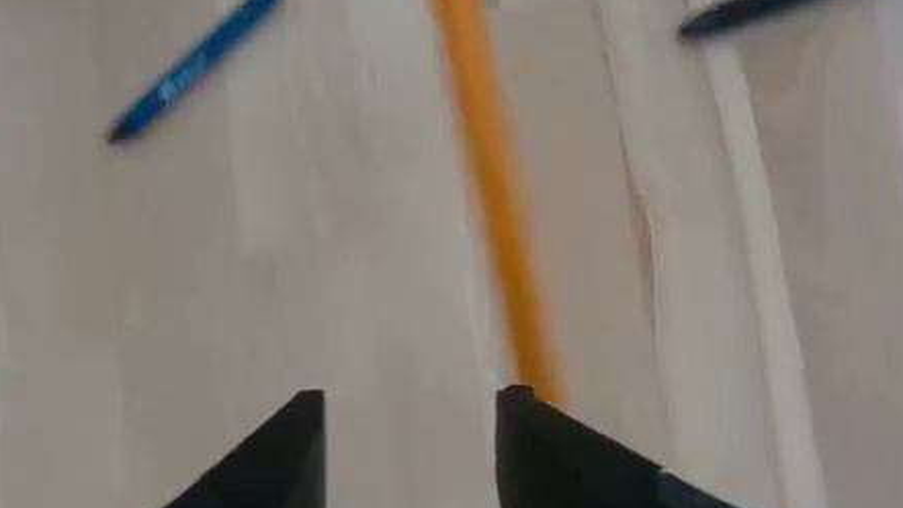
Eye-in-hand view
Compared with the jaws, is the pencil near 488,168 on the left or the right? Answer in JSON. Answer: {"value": "right"}
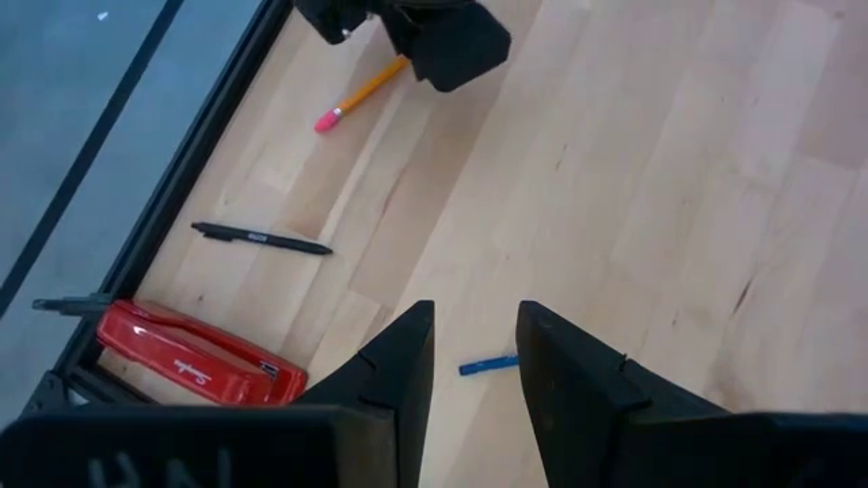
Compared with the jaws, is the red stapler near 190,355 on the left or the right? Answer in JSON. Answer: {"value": "left"}
